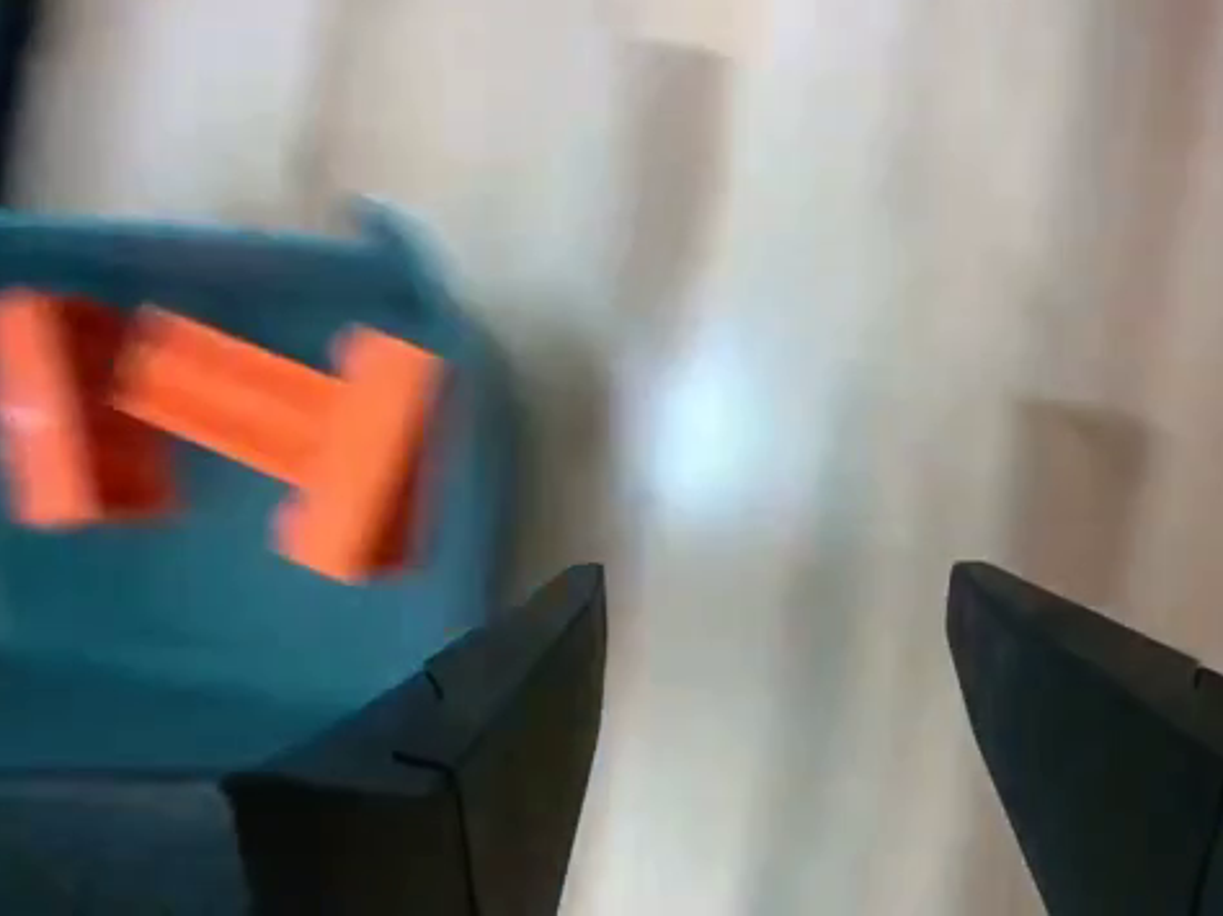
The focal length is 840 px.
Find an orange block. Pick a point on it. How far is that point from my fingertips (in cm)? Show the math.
Where the fingertips would meet: at (776, 606), depth ≈ 11.0 cm
Orange block: at (86, 468), depth ≈ 22.7 cm
Ahead = object depth - fingertip depth = 22.7 - 11.0 = 11.7 cm
Right of the fingertips ≈ -17.8 cm
Down from the fingertips ≈ -1.7 cm
Distance = √(ahead² + right² + down²) = √(11.7² + (-17.8)² + (-1.7)²) = 21.4 cm
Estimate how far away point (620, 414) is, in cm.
24.2
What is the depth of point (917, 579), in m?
0.230
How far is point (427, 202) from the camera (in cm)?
25.0
